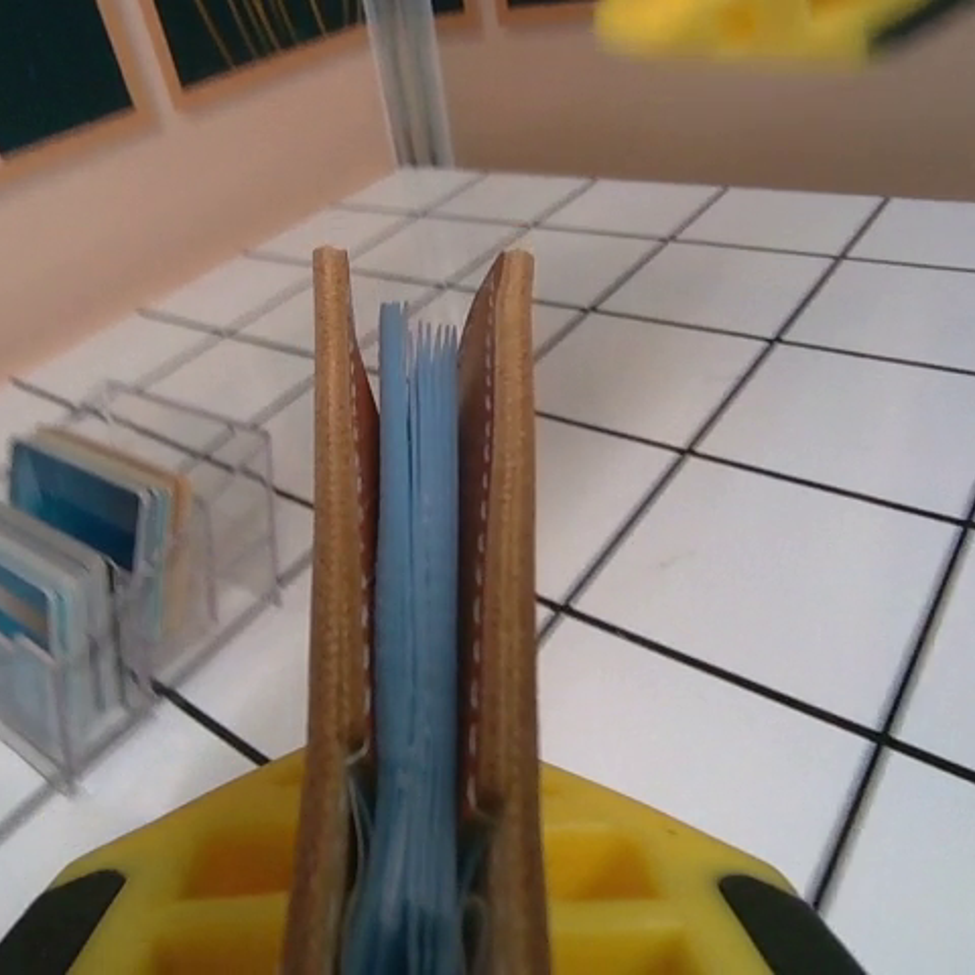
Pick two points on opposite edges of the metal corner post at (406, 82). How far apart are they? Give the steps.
Real span ~ 5.2 cm
Edges: (383, 86), (439, 78)
Span in pixels = sqrt((439 - 383)**2 + (86 - 78)**2) = 57 px
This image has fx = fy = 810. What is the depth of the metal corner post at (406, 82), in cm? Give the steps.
Depth = focal length * real span / span in pixels = 810 * 5.2 / 57 = 73.9 cm
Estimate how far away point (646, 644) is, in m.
0.259
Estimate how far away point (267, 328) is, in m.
0.499
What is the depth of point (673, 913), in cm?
5.9
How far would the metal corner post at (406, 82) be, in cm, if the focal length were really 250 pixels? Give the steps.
Depth = focal length * real span / span in pixels = 250 * 5.2 / 57 = 22.8 cm
